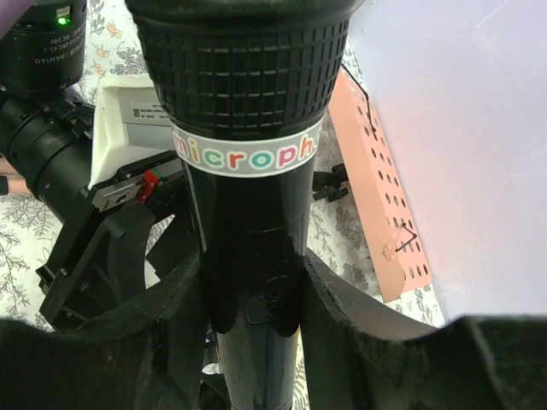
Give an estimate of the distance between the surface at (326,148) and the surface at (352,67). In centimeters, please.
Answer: About 26.8 centimeters.
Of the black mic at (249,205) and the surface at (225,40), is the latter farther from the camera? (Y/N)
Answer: N.
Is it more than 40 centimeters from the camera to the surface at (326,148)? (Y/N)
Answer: Y.
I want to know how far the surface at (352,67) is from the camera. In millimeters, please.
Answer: About 818 millimeters.
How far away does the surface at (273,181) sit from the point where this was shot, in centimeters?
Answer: About 8.4 centimeters.
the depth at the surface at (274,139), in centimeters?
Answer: About 7.6 centimeters.
